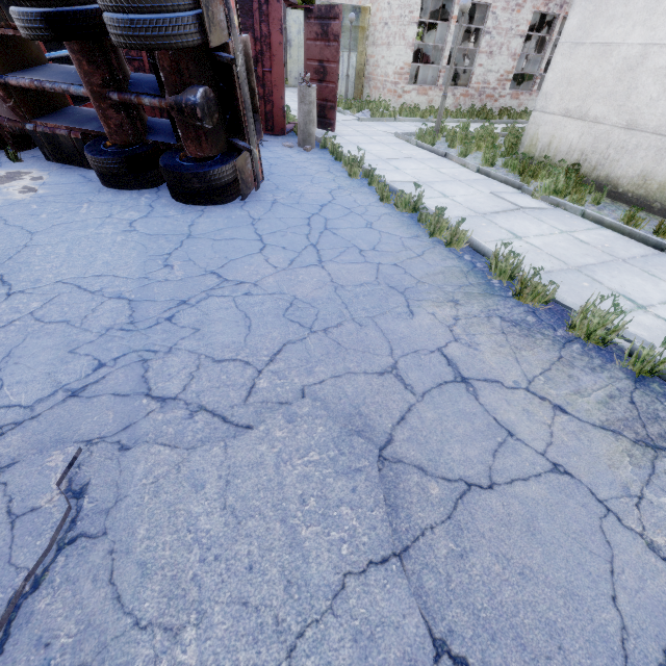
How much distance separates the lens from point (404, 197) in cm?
581

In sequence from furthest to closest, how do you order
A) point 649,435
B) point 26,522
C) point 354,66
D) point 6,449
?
point 354,66
point 649,435
point 6,449
point 26,522

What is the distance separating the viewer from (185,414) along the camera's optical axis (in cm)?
246

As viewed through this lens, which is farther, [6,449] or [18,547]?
[6,449]

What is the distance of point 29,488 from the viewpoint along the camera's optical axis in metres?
1.94

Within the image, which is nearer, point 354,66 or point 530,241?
point 530,241

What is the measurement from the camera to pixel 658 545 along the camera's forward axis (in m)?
1.97

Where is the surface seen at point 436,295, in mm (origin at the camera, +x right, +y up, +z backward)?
(1221, 448, -3926)

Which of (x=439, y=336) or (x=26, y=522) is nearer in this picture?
(x=26, y=522)

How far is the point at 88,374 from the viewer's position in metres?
2.69

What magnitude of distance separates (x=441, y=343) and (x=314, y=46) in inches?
441

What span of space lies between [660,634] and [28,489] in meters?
3.46

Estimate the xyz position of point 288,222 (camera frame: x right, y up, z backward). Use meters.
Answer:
(-0.70, 1.76, -5.30)

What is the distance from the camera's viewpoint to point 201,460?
213 centimetres

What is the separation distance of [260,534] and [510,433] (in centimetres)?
189

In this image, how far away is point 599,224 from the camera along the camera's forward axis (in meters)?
6.08

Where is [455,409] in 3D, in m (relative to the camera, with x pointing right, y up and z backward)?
(0.97, -0.61, -2.65)

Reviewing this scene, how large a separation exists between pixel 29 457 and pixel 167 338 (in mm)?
1275

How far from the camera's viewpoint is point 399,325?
3.44 m

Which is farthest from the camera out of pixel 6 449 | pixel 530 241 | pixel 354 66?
pixel 354 66

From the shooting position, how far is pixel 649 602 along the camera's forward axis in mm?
1756

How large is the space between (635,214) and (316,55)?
9627 millimetres

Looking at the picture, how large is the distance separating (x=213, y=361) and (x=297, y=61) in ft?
86.6
